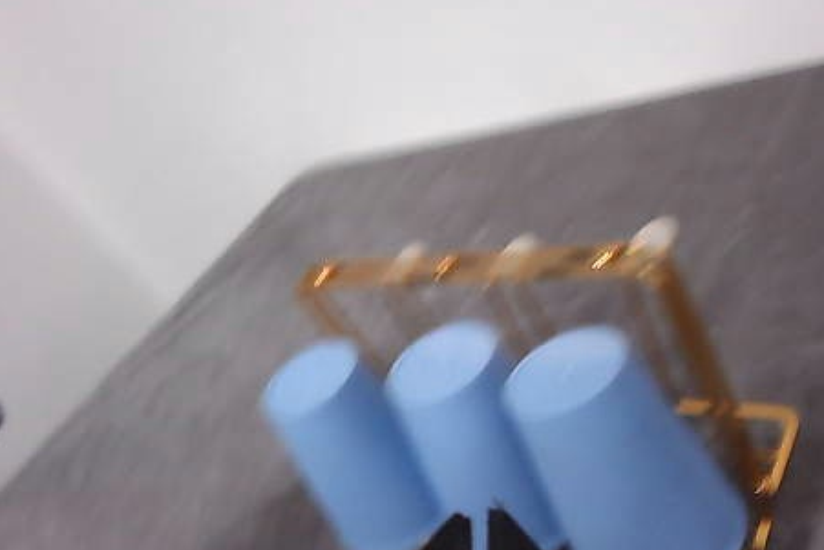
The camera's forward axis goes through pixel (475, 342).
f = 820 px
1. How is the cups positioned relative to the gripper's fingertips? Answer with x, y, z in millimeters, where the camera axes are x right, y down, z forward.
(60, 20, 208)
